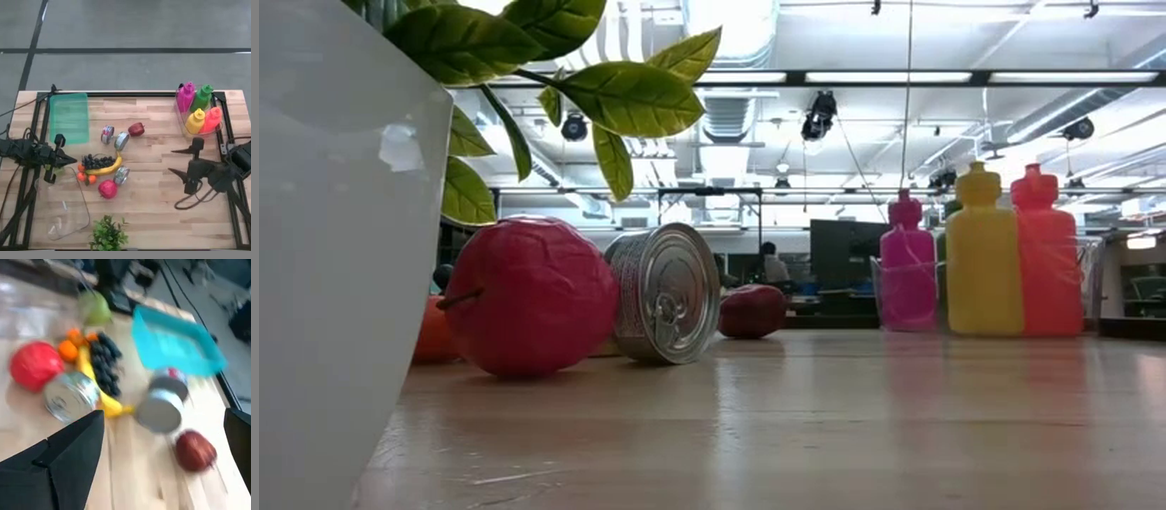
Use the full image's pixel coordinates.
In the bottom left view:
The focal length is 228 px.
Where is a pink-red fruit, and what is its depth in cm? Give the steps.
Position in the image: (34, 364)
Endpoints: (15, 381), (53, 348)
Span in pixels = √((53 − 15)² + (381 − 348)²) = 50 px
Physical span ≈ 7.7 cm
Depth = focal length × physical span / span in pixels = 228 × 7.7 / 50 = 35.1 cm
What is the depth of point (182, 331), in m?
0.746
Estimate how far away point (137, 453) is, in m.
0.397
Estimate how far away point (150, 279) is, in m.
0.480
